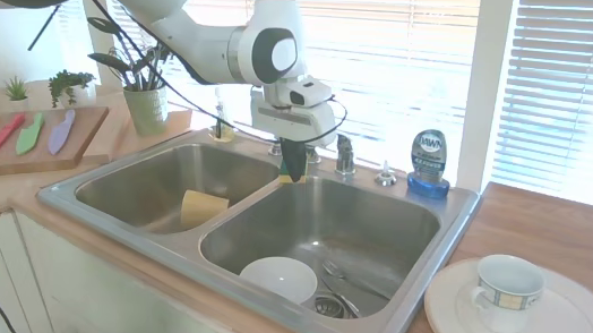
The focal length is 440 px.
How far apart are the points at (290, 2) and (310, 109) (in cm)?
17.7
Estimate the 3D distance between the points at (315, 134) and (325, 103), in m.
0.056
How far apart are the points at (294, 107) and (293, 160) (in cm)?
12.6
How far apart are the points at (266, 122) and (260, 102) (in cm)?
4.1
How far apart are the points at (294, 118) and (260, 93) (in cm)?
10.6
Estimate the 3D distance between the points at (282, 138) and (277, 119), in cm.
4.3
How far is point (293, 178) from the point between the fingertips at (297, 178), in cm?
1.3
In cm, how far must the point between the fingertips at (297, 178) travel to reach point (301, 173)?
1.6
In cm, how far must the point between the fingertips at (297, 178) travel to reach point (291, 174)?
1.6
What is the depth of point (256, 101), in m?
0.868
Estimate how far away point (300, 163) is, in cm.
87.4
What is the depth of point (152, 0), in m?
0.499
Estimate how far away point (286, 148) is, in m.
0.869
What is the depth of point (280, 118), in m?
0.837
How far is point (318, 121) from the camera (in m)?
0.761
